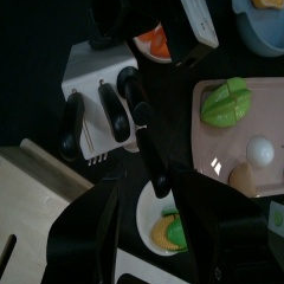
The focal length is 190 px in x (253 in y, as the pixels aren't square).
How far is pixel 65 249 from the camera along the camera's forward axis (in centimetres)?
6.9

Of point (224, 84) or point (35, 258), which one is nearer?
point (35, 258)

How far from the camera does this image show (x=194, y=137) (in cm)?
31.2

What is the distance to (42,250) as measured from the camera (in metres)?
0.184

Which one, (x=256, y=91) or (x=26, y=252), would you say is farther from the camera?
(x=256, y=91)

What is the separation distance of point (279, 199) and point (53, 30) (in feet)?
1.470

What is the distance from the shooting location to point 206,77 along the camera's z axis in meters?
0.321

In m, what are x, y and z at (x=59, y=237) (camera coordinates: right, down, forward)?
(-0.031, 0.027, 0.070)

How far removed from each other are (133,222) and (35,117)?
202 millimetres

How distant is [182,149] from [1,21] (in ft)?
1.079

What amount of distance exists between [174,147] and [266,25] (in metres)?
0.231

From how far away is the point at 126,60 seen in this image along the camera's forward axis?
18.1cm

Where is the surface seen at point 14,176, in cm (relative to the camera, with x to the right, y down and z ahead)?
(-12.5, 2.6, 18.1)

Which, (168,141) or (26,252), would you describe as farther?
(168,141)

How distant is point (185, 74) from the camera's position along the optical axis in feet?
1.040

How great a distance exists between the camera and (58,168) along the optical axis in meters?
0.279

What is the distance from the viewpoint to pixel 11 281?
7.16 inches
